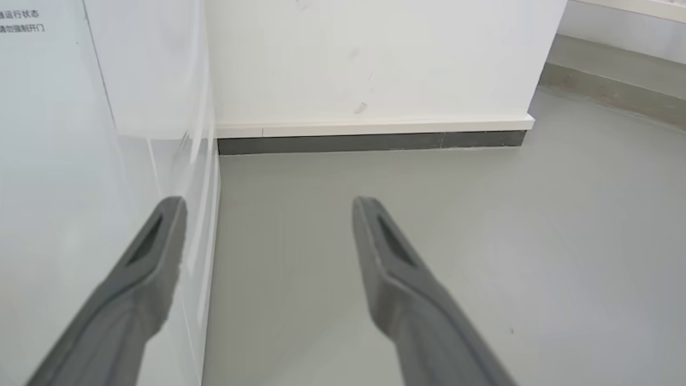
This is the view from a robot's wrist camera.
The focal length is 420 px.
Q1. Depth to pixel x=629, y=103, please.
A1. The depth is 125.4cm.

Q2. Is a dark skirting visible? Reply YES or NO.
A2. YES

